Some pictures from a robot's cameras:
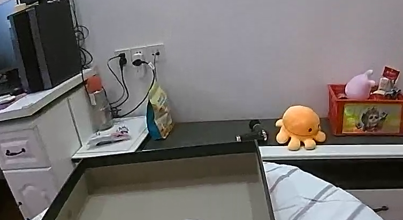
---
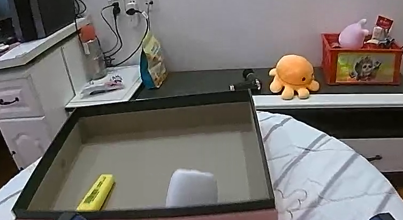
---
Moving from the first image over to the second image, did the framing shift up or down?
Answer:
down
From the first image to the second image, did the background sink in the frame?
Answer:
no
